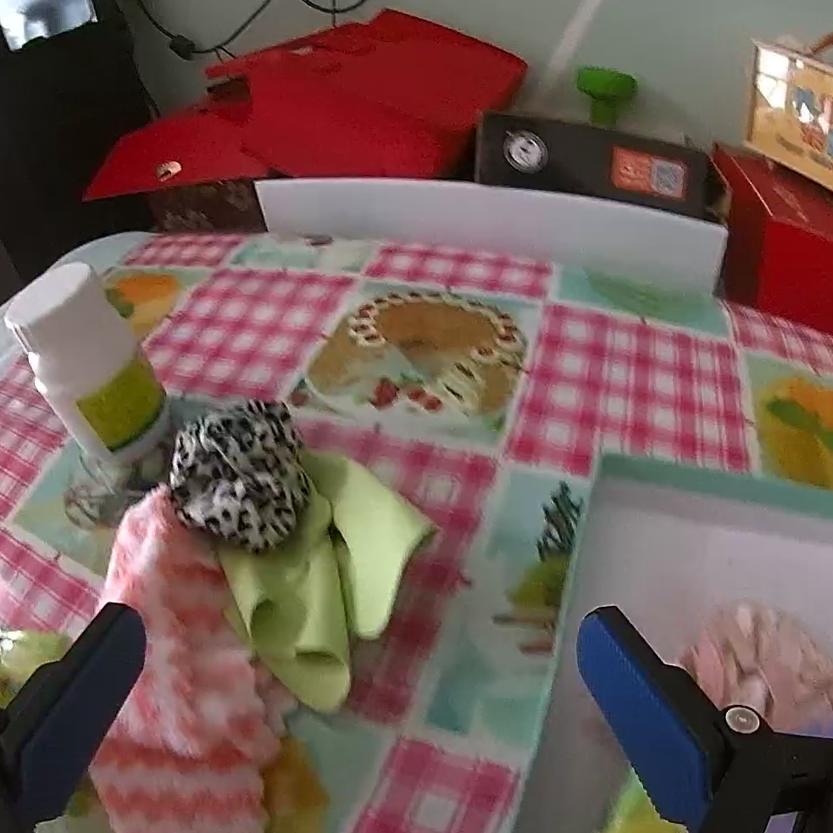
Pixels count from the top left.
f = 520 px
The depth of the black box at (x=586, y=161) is 12 inches.
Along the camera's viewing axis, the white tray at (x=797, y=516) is 6 inches out.
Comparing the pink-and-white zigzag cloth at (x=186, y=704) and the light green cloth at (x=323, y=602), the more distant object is the light green cloth.
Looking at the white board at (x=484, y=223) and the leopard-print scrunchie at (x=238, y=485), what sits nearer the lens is the leopard-print scrunchie.
